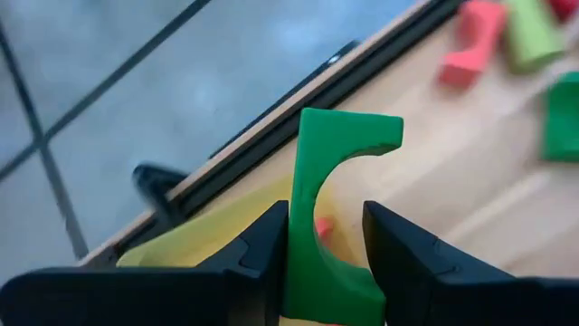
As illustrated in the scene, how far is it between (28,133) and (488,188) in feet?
6.93

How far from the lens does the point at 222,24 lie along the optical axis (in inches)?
54.57

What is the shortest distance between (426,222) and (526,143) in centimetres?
10.2

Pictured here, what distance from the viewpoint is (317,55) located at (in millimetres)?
1215

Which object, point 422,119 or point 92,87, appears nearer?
point 422,119

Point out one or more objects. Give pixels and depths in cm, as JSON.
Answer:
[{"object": "green arch block", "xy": [304, 217], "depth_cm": 8.8}]

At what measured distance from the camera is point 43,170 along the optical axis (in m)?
1.50

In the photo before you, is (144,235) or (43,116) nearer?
(144,235)

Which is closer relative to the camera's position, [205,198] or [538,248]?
[538,248]

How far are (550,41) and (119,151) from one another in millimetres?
1546

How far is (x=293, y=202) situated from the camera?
88 millimetres

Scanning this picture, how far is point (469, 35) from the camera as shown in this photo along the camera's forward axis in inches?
9.93

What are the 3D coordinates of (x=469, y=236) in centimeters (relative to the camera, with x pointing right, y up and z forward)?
(14.2, -5.6, 23.2)

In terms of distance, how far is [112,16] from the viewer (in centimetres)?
160.6

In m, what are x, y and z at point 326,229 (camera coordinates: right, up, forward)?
(0.030, -0.055, 0.256)

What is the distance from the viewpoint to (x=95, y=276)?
0.04m

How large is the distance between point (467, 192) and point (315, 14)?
4.020 feet

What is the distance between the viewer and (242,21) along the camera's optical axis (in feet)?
4.45
